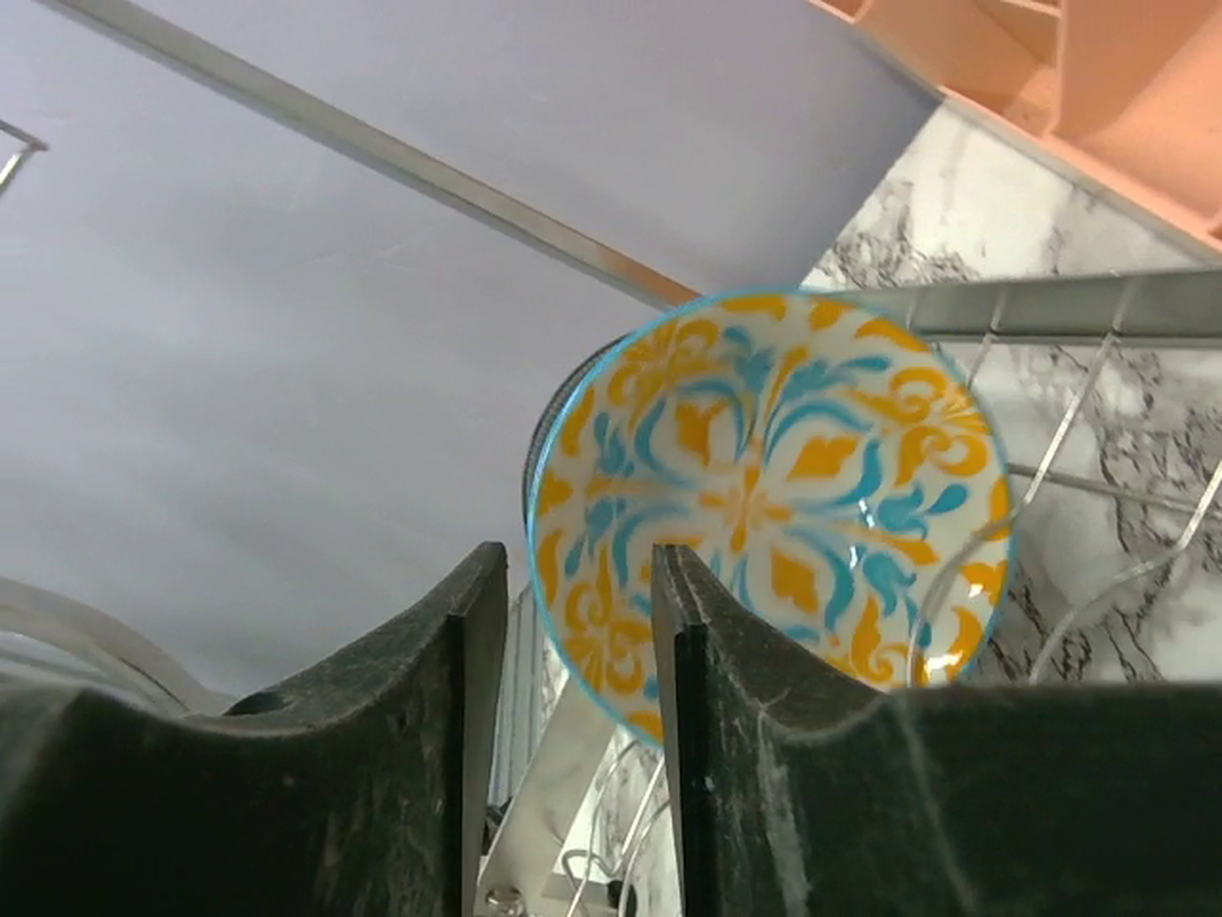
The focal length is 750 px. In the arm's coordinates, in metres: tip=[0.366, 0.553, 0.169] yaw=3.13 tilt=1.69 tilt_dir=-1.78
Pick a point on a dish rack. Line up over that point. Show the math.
Dish rack: pixel (1148, 310)
Where the gripper would land: (1052, 763)
Gap right in the image ≈ 0.095 m
Gap up in the image ≈ 0.035 m
Image right, in the arm's axes = (cos(yaw), sin(yaw)) = (cos(3.13), sin(3.13)) = (-1.000, 0.012)
Image up, in the arm's axes = (-sin(yaw), cos(yaw)) = (-0.012, -1.000)
Move = gap right × image right + gap up × image up = 0.095 × (-1.000, 0.012) + 0.035 × (-0.012, -1.000) = (-0.095, -0.034) m
Goal = tip + move = (0.366, 0.553) + (-0.095, -0.034) = (0.271, 0.519) m
Distance to move = √((-0.095)² + (-0.034)²) = 0.101 m
Lined up already (within 0.02 m)? 0.101 ≥ 0.02, so no
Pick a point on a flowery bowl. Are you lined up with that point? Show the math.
Flowery bowl: pixel (783, 434)
Where the gripper would land: (1052, 763)
Gap right in the image ≈ 0.019 m, ignoring height (the point only appears left of the landing spot because of the viewpoint)
Gap up in the image ≈ 0.057 m
Image right, in the arm's axes = (cos(yaw), sin(yaw)) = (cos(3.13), sin(3.13)) = (-1.000, 0.012)
Image up, in the arm's axes = (-sin(yaw), cos(yaw)) = (-0.012, -1.000)
Move = gap right × image right + gap up × image up = 0.019 × (-1.000, 0.012) + 0.057 × (-0.012, -1.000) = (-0.020, -0.057) m
Goal = tip + move = (0.366, 0.553) + (-0.020, -0.057) = (0.346, 0.496) m
Distance to move = √((-0.020)² + (-0.057)²) = 0.060 m
Lined up (within 0.02 m)? 0.060 ≥ 0.02, so no
